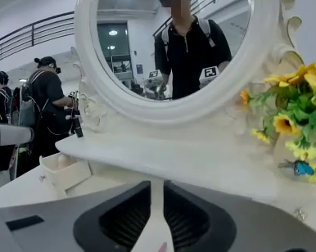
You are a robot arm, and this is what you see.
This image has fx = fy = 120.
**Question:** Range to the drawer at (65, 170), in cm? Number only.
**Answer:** 26.6

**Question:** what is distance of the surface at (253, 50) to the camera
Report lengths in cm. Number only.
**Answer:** 16.5

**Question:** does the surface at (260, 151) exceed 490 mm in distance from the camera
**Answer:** No.

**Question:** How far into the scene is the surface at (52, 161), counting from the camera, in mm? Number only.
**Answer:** 329

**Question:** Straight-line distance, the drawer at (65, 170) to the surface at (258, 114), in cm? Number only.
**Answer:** 44.8

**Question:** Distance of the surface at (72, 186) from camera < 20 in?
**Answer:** Yes.

